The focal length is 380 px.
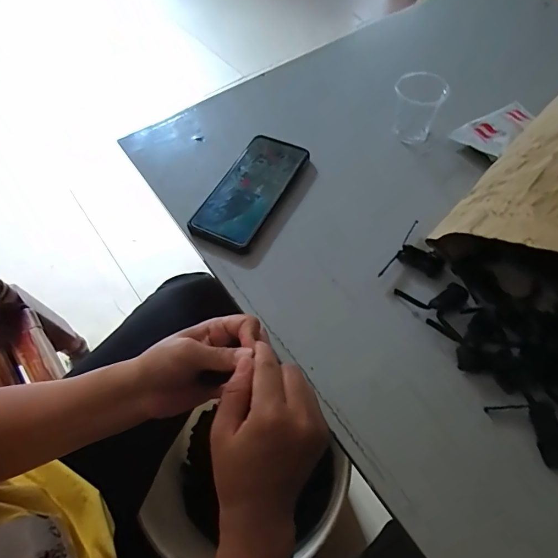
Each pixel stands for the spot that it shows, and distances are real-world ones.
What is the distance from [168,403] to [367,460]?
0.172 metres

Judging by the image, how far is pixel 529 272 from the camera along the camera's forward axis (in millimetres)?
367

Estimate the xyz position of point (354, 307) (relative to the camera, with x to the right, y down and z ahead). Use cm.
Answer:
(7.7, 2.9, 39.1)

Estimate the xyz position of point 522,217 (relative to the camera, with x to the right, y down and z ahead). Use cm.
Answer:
(21.6, -5.5, 33.3)

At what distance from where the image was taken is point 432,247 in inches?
15.80

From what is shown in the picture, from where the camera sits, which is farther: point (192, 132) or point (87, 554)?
point (192, 132)

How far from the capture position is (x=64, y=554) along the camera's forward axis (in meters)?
0.298

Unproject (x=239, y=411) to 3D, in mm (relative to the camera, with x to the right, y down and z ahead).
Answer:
(-27, 90, 262)

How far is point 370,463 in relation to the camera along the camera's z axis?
315 mm

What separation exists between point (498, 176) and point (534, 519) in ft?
0.992

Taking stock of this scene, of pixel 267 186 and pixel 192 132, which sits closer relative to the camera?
pixel 267 186

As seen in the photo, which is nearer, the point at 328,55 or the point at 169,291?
the point at 169,291

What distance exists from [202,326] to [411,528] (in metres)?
0.235

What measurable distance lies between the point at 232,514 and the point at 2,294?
0.642 metres

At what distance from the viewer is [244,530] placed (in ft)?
0.836

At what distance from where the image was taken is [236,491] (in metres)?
0.246

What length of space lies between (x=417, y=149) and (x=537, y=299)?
0.242 metres

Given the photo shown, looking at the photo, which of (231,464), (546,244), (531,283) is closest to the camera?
(231,464)

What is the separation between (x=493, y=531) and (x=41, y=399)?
38.9 centimetres

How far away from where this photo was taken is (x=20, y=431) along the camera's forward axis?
327 mm

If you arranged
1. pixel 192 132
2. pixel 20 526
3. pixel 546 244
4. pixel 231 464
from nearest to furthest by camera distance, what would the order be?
pixel 231 464, pixel 20 526, pixel 546 244, pixel 192 132

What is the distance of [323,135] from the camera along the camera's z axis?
761 millimetres

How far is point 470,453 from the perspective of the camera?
12.82 inches
